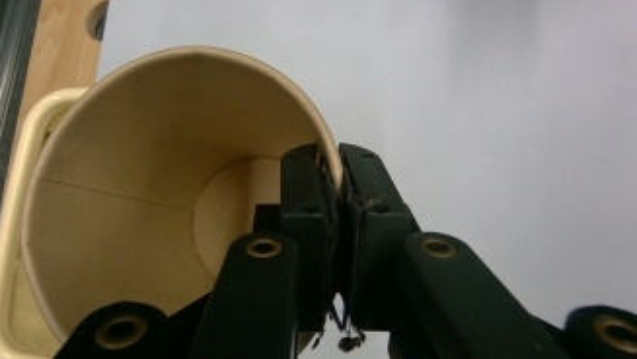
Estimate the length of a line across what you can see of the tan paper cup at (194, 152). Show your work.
Physical size ≈ 8.0 cm
Endpoints: (33, 285), (286, 77)
Apparent size = √((286 − 33)² + (285 − 77)²) = 328 px
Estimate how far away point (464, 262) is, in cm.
7.0
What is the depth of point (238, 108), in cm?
14.7
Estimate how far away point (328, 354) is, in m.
0.334
